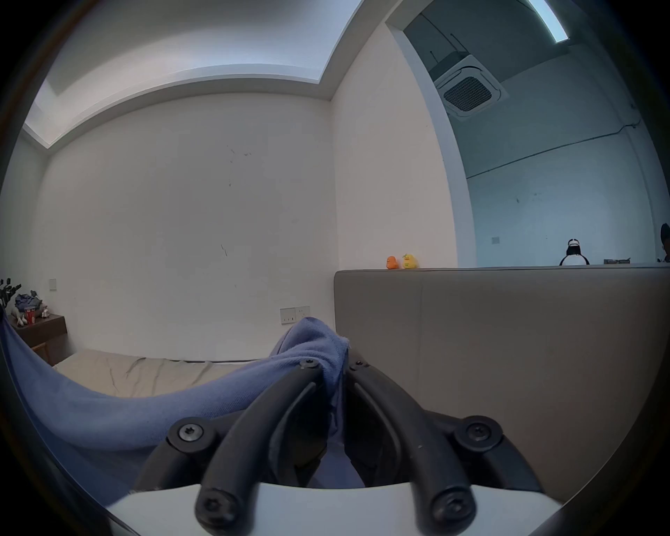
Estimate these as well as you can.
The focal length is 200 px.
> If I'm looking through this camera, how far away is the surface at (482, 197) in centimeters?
About 370.3 centimeters
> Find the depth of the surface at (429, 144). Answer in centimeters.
About 49.1 centimeters
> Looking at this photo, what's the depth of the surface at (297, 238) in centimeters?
About 113.1 centimeters
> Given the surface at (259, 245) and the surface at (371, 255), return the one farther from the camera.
The surface at (259, 245)
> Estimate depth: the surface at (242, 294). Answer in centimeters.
About 102.5 centimeters
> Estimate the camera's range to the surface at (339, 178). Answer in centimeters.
About 114.5 centimeters
